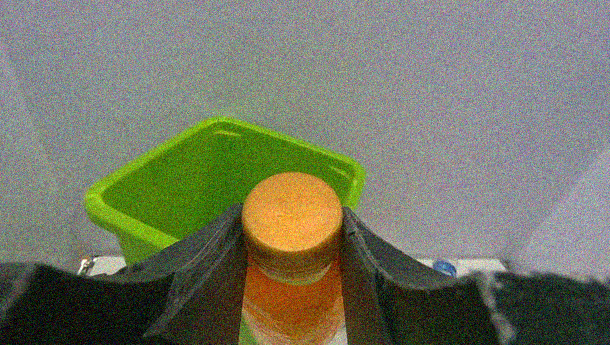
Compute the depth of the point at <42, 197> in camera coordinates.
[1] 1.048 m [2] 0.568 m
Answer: 2
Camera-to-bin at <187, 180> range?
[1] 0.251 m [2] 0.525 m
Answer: 2
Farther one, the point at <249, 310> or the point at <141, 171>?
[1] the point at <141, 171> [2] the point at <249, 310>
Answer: 1
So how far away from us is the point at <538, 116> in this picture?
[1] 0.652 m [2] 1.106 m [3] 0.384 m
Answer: 1
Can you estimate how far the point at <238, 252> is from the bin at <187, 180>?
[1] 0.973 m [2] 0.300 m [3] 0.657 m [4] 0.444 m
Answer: 4
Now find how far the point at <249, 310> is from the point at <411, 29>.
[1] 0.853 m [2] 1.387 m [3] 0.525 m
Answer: 3
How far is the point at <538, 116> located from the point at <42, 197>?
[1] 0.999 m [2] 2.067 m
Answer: 1
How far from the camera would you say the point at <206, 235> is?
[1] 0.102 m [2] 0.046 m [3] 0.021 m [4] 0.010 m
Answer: 1
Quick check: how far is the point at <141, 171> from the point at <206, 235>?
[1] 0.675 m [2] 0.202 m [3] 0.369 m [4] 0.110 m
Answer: 3
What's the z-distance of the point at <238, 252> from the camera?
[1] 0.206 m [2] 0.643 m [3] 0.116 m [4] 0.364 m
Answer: 3
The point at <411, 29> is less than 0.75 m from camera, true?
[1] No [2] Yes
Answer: 2
